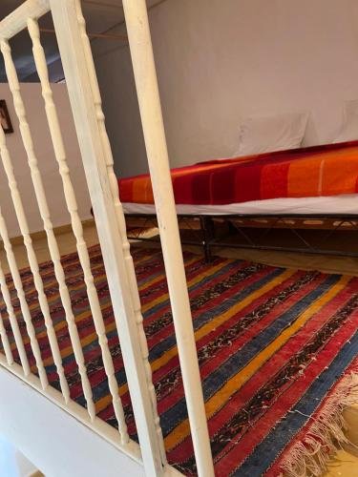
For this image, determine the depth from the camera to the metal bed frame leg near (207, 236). The camera is 301.3 cm from the metal bed frame leg near (207, 236).
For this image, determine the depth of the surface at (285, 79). The camera is 385.5 cm from the surface at (285, 79).
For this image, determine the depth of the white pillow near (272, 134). The camera is 388.6 cm from the white pillow near (272, 134).
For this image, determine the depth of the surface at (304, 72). The camera is 374.5 cm from the surface at (304, 72).
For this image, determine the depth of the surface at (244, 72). The camera is 407.1 cm from the surface at (244, 72).
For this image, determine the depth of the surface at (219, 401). The camera is 192.2 cm from the surface at (219, 401).
